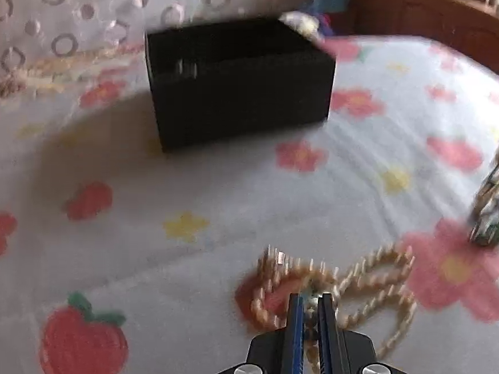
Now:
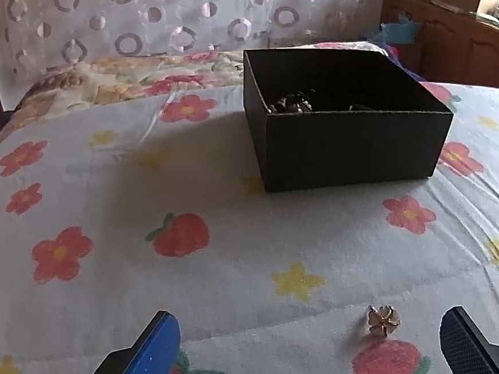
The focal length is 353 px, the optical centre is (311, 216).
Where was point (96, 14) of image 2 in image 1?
[30, 18]
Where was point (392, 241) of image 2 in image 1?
[280, 180]
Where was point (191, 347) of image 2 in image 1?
[92, 294]
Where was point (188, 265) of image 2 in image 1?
[93, 225]
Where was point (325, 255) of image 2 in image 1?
[213, 200]
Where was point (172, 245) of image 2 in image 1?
[80, 210]
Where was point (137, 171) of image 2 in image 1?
[55, 153]
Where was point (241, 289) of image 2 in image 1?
[136, 238]
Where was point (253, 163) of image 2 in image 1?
[155, 130]
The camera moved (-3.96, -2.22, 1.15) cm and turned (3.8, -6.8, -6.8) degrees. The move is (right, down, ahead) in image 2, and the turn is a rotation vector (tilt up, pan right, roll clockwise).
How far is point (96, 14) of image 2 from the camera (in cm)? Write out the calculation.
In image 1: (30, 18)
Lens distortion: too large to triangulate
Estimated depth: about 139.8 cm
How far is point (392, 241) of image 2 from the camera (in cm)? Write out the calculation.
In image 1: (280, 180)
Lens distortion: small
Corrected for the turn = (280, 180) rotated by (-3.8, 6.8, 6.8) degrees = (325, 203)
Parallax in x = 325 - 392 = -67 px
Pixels from centre = 325 - 311 = 14 px
Depth = (focal length * move right - pixels from centre * move ahead) / parallax = (353 * (-3.96) - 14 * 1.15) / (-67) = (-1397.88 - 16.1) / (-67) = -1413.98 / (-67) = 21.1 cm
